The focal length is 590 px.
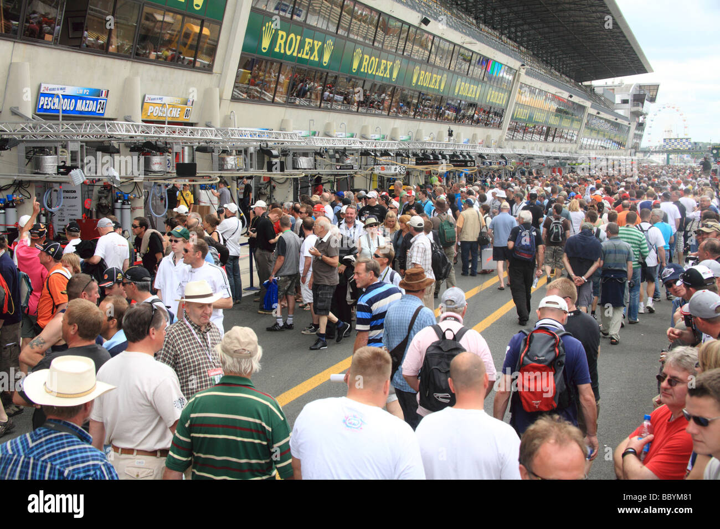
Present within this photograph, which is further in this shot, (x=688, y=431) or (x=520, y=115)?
(x=520, y=115)

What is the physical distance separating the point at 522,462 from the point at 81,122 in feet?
37.0

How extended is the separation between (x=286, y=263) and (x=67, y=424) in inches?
256

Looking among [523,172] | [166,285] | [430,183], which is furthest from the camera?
[523,172]

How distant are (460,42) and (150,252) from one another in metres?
30.0

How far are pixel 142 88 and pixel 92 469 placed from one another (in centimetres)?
1582

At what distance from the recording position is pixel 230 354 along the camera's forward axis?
3164mm

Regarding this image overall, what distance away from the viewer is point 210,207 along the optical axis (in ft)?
60.1

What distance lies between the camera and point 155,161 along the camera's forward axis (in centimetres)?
1557

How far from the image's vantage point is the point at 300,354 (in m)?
8.34

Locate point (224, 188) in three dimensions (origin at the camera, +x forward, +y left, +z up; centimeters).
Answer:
(1862, 430, 239)

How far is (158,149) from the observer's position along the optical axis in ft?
49.4

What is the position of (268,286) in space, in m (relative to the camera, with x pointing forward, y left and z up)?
(10.22, 1.59, -0.39)

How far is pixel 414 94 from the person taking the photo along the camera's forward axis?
32.2 metres

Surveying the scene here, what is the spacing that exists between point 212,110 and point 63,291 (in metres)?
13.6

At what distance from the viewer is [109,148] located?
1401 cm

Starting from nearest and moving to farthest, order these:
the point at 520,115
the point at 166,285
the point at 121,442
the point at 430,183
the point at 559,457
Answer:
the point at 559,457 < the point at 121,442 < the point at 166,285 < the point at 430,183 < the point at 520,115

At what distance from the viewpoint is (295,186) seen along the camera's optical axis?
24047 mm

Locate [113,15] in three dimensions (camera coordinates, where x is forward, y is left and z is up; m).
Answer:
(14.95, 6.25, 6.33)

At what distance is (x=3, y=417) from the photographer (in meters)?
5.86

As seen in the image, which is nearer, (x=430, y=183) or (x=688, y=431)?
(x=688, y=431)

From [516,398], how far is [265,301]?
6.80 metres

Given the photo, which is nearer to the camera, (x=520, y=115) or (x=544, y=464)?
(x=544, y=464)
